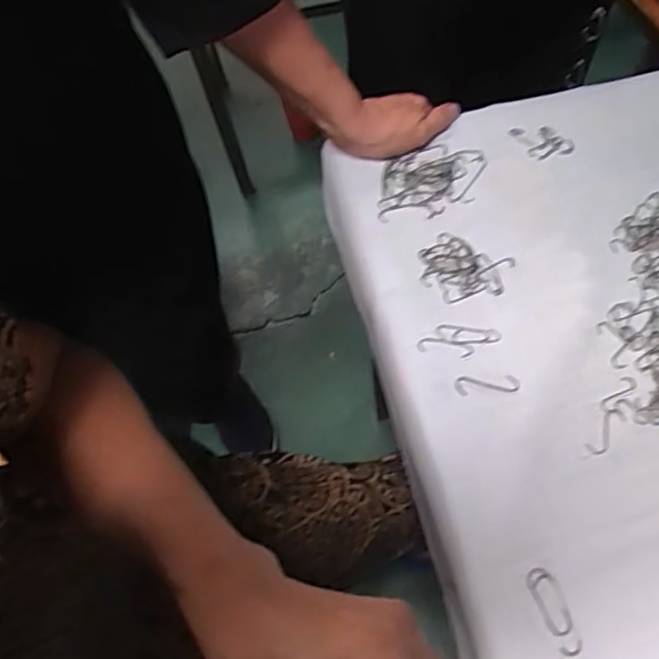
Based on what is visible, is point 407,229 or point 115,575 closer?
point 115,575

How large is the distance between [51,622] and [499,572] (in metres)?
0.272

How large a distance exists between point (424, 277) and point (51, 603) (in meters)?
0.330

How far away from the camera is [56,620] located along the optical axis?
405 millimetres

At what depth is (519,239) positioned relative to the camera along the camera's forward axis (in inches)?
20.42

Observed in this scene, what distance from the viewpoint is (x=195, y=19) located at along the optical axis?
1.499 ft

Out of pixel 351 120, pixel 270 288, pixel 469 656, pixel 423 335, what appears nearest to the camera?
pixel 469 656

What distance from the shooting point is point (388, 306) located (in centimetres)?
50.5

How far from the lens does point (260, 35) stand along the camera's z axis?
0.455 metres

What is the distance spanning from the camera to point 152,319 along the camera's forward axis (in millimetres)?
894

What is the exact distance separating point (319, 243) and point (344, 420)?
420mm

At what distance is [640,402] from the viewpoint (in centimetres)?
45.1

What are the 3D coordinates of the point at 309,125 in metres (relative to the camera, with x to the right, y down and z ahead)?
(-0.043, -0.504, 1.546)

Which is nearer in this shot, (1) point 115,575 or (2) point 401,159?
(1) point 115,575

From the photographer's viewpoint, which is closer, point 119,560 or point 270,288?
point 119,560

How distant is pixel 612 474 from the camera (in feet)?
1.426

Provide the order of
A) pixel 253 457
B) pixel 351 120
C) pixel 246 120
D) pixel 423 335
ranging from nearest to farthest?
pixel 423 335
pixel 351 120
pixel 253 457
pixel 246 120

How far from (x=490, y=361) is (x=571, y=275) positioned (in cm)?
10.6

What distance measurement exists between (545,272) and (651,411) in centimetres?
13.7

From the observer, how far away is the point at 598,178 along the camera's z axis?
0.541 metres

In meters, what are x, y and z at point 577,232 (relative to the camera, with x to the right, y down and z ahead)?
(0.215, -0.085, 0.518)

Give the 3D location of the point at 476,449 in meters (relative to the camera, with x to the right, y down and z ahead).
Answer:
(0.108, 0.087, 0.452)

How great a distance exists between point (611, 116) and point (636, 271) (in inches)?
6.60
